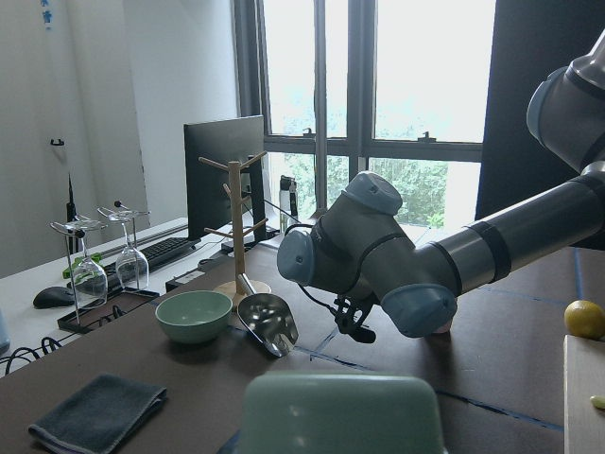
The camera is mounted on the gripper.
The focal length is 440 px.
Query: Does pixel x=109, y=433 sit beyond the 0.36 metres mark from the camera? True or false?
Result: True.
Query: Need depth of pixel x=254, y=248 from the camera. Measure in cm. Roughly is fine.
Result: About 126 centimetres.
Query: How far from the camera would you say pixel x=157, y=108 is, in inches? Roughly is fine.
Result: About 97 inches.
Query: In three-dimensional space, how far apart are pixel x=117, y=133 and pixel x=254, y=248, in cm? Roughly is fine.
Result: About 156 centimetres.
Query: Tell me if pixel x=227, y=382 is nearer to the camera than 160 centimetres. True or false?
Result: True.
